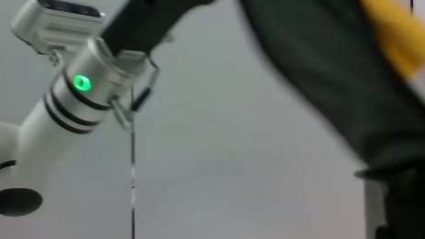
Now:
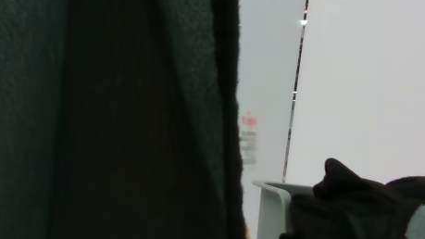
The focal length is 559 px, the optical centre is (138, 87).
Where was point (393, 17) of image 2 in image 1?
out of view
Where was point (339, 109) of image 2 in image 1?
out of view
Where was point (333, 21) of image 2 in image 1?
out of view
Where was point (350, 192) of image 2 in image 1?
out of view
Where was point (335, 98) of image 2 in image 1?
out of view
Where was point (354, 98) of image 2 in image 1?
out of view
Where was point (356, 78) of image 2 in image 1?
out of view
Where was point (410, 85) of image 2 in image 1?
out of view
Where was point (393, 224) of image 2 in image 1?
out of view
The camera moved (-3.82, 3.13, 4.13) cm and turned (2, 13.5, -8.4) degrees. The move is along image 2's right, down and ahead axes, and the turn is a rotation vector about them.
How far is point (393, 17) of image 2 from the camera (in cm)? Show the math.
In image 1: out of view, so can't triangulate
Estimated depth ≈ 64.0 cm
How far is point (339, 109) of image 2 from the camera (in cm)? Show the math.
In image 1: out of view, so can't triangulate
Estimated depth ≈ 71.3 cm
